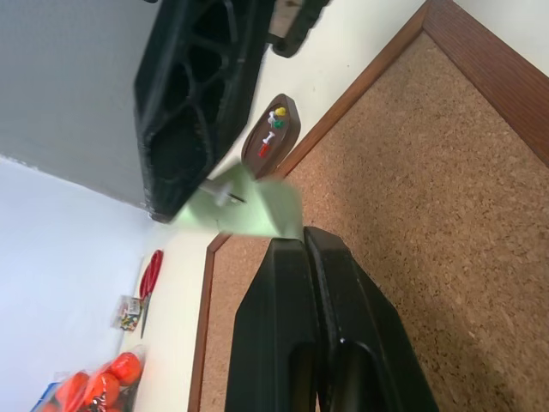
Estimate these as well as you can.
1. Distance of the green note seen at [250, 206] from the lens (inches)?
4.1 inches
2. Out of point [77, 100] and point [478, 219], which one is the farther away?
point [77, 100]
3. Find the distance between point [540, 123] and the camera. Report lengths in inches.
4.6 inches
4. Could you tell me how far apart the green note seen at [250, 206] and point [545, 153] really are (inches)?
3.9 inches
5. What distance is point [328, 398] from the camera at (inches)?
2.4 inches
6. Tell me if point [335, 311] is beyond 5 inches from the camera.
no
